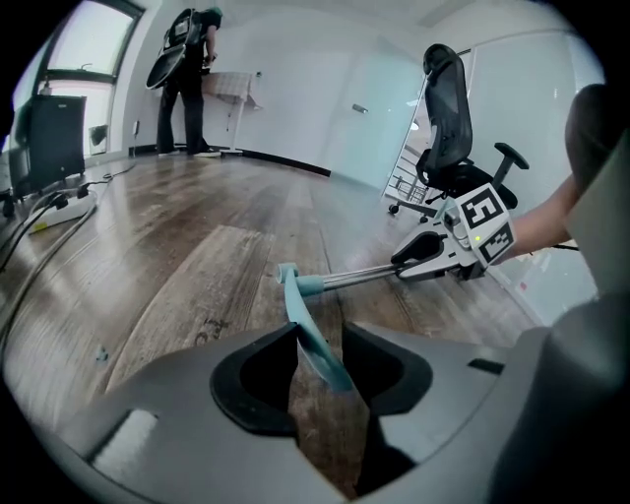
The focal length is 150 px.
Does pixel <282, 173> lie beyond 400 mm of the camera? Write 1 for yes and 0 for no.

1

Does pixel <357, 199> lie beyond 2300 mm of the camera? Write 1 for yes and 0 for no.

0

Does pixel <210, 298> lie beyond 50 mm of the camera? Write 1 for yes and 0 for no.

1

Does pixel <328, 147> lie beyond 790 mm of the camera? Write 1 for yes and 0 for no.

1

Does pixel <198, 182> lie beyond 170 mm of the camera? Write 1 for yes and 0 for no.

1

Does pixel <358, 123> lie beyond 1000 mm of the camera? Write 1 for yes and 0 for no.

1

